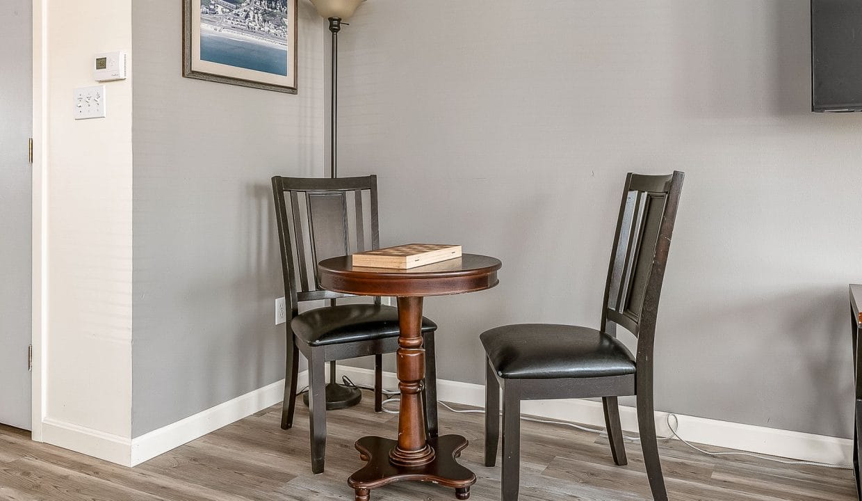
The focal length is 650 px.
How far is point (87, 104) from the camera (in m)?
2.31
